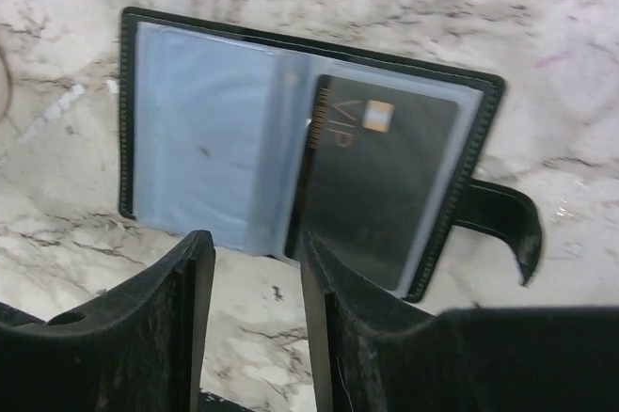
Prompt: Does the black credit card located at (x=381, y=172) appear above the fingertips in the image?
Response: Yes.

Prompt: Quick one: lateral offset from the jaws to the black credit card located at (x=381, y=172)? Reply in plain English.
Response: Roughly 2.0 inches right for the black credit card located at (x=381, y=172).

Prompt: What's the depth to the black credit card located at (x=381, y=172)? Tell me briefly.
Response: 6.4 inches from the camera.

